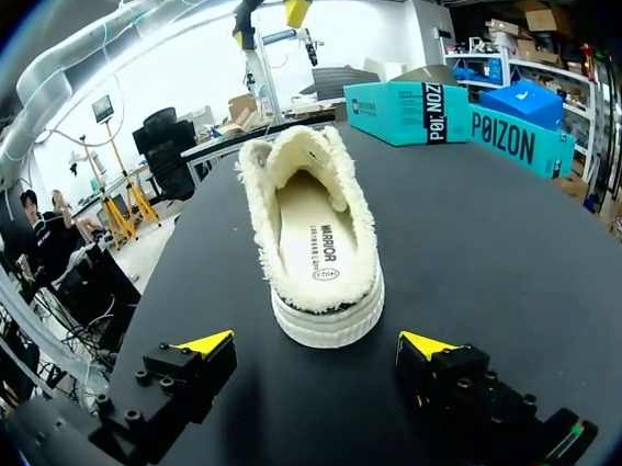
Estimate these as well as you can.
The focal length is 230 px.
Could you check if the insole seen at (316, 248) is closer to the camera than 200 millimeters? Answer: Yes.
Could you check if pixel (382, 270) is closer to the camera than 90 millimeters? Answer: No.
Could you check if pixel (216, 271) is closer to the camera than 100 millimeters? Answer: No.
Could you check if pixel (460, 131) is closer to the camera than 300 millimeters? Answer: No.
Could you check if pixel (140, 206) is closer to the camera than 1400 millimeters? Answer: No.
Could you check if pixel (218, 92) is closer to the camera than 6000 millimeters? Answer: Yes.
